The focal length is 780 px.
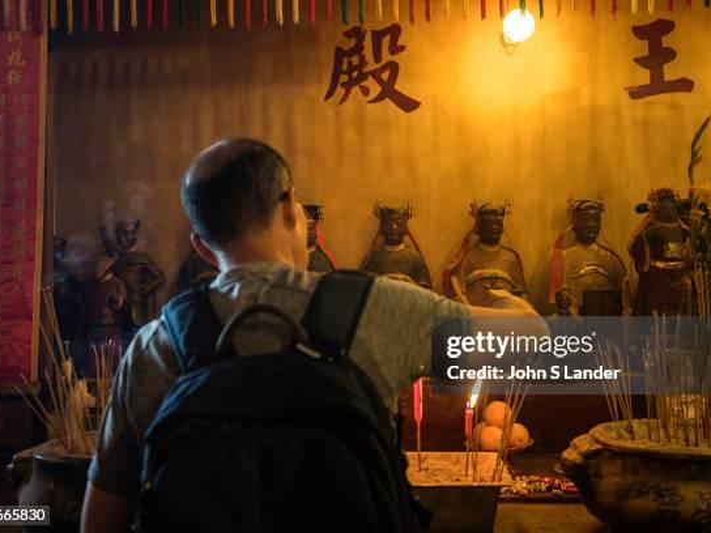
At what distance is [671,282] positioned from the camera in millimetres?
5161

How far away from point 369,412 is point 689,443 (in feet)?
5.71

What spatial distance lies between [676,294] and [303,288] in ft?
15.1

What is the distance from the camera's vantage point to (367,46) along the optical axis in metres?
5.80

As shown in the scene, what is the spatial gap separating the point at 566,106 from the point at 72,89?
3666 mm

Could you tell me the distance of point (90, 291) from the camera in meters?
5.23

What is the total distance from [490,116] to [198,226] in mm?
4894

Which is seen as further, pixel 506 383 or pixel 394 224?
pixel 394 224

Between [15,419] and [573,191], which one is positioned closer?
[15,419]

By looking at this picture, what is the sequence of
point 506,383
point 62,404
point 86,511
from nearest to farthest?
point 86,511 → point 62,404 → point 506,383

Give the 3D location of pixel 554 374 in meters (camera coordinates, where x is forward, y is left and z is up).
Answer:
(4.53, -1.15, -0.62)

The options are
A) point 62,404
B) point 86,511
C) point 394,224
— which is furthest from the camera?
point 394,224

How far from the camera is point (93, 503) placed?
1205 millimetres

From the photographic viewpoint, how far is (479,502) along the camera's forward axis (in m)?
2.16

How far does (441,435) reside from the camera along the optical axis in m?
3.95

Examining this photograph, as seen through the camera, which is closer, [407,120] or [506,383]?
[506,383]

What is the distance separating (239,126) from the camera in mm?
5793

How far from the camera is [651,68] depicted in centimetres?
573

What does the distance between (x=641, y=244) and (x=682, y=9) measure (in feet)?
6.07

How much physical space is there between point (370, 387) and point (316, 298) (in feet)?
0.47

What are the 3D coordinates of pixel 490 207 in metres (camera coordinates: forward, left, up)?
(5.44, -0.94, 0.41)

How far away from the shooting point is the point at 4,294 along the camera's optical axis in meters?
4.15

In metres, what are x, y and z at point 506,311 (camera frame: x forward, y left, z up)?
(1.24, -0.24, -0.07)
